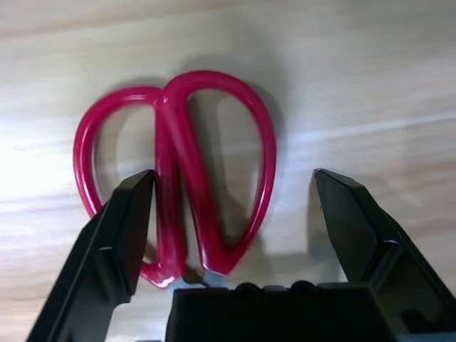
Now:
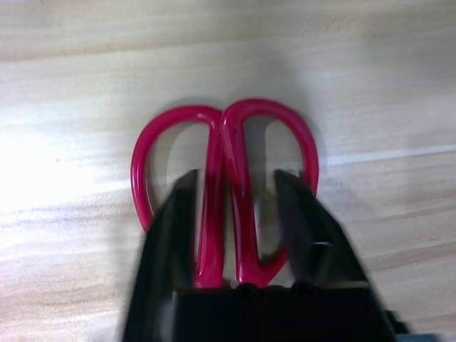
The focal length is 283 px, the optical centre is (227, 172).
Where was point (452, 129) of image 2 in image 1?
[442, 97]
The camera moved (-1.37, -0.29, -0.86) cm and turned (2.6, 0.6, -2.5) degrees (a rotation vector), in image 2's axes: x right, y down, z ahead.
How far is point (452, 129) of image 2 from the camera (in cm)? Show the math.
Same point in image 1: (442, 97)
Lens distortion: small
Corrected for the turn = (442, 97) rotated by (-2.6, -0.6, 2.5) degrees = (438, 120)
Parallax in x = 438 − 452 = -14 px
Pixels from centre = 438 − 227 = 211 px
Depth = (focal length × move right − pixels from centre × move ahead) ÷ parallax = (283 × (-1.37) − 211 × (-0.86)) ÷ (-14) = (-387.71 − (-181.46)) ÷ (-14) = -206.25 ÷ (-14) = 14.7 cm
